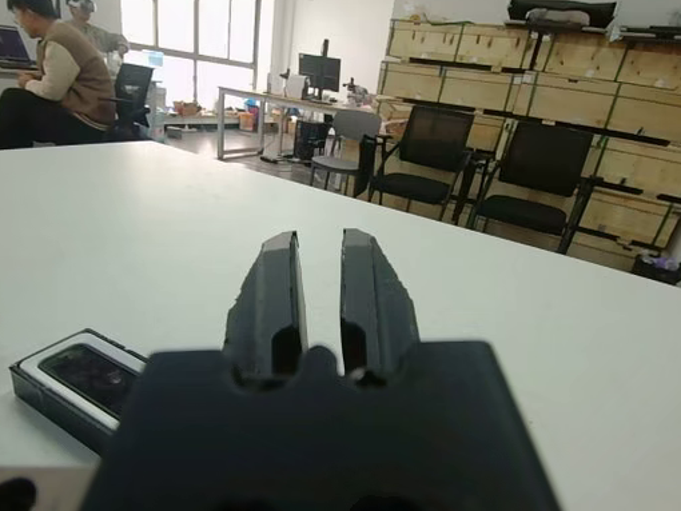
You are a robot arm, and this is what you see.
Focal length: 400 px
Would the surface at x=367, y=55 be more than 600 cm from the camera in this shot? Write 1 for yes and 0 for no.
0
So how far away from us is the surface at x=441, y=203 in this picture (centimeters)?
255.2 cm
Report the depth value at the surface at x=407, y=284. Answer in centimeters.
43.5 cm
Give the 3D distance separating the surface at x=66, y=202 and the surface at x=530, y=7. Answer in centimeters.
293.0 cm
